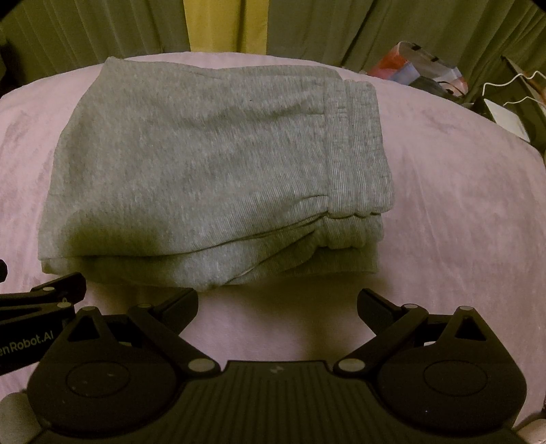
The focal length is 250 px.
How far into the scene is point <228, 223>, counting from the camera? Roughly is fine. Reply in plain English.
21 cm from the camera.
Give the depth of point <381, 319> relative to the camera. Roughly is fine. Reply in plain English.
Approximately 9 cm.
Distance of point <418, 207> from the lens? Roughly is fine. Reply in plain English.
About 31 cm.
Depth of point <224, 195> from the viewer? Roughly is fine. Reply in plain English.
Somewhere near 21 cm.
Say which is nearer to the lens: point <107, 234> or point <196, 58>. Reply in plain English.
Point <107, 234> is in front.
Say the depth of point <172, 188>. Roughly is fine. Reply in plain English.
21 cm, roughly.
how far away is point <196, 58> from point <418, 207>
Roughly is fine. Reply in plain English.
I get 49 cm.
